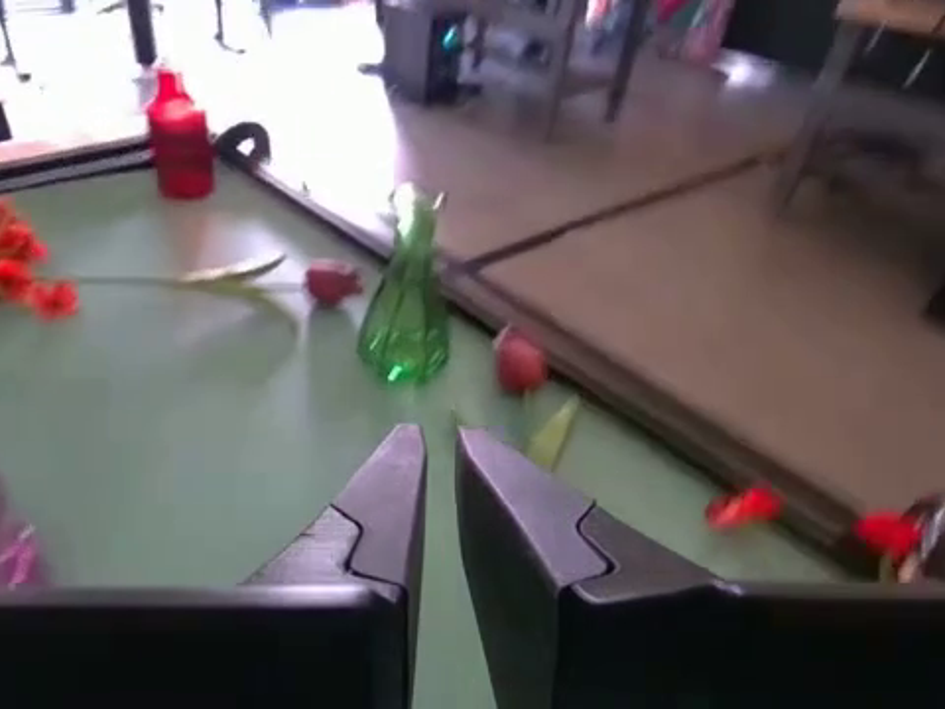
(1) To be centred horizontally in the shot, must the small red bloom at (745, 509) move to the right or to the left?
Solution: Left
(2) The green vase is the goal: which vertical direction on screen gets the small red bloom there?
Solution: Up
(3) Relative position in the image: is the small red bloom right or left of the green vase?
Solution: Right
